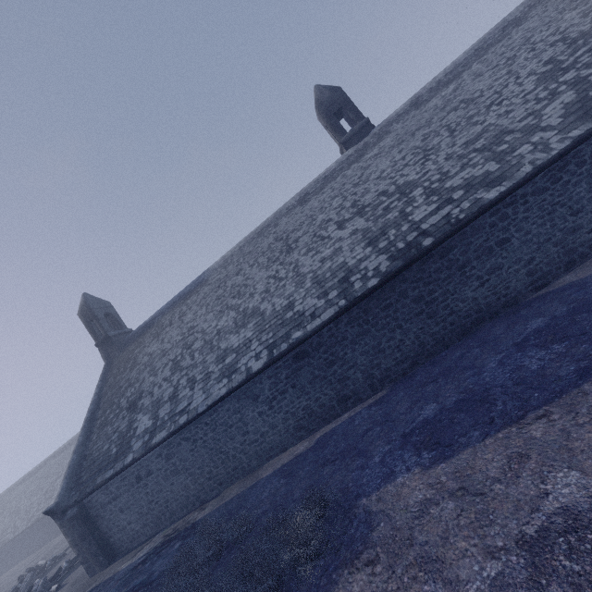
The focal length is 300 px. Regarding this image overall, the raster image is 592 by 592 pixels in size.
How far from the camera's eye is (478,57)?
1360 centimetres

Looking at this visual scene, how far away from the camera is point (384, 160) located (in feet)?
43.7

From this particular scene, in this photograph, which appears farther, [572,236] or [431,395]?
[572,236]

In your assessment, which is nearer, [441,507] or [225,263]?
[441,507]

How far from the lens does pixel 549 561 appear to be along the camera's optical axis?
2898mm

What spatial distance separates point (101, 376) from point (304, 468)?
14.9 metres

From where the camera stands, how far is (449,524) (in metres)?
3.94

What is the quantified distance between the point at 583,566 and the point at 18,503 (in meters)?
59.4

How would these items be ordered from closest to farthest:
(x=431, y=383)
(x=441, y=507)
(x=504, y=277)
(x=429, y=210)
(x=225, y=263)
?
(x=441, y=507) → (x=431, y=383) → (x=504, y=277) → (x=429, y=210) → (x=225, y=263)

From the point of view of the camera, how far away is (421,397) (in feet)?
24.5

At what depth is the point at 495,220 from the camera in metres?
8.62

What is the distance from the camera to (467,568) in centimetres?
332

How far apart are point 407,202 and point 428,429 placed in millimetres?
7670

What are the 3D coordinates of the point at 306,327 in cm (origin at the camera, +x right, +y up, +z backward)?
(36, -107, -995)

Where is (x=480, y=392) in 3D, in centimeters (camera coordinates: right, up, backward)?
(377, -197, -605)

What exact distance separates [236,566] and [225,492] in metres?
5.84

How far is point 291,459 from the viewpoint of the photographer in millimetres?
9375

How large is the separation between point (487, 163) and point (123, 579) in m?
17.8

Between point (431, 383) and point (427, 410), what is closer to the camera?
point (427, 410)

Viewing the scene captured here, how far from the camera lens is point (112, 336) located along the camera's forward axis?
60.4 ft

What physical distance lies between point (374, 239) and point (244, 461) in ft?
30.3

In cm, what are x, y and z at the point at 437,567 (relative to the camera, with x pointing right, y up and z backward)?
(169, -325, -355)

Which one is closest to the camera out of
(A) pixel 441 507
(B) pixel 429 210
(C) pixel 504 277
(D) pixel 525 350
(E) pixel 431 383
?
(A) pixel 441 507
